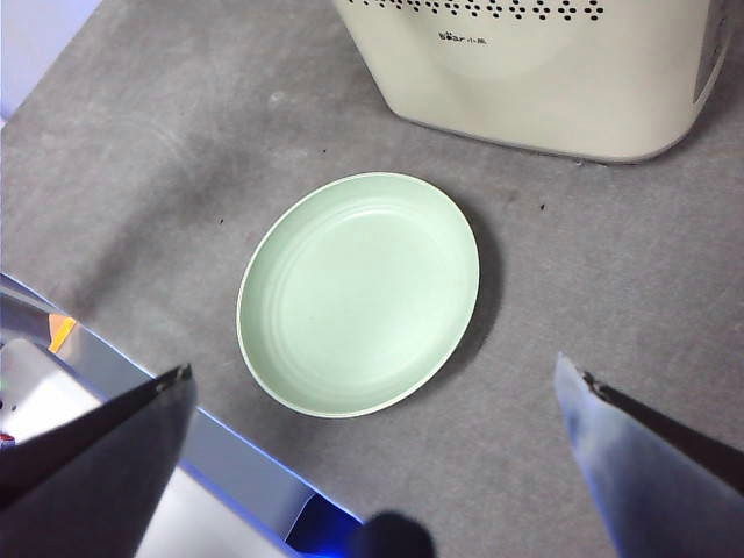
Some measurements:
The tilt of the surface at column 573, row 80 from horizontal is 90 degrees.
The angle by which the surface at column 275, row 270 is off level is 39 degrees.
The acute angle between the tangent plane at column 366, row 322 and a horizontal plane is 2 degrees.
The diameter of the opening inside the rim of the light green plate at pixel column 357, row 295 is 7 inches.
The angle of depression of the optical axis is 57 degrees.
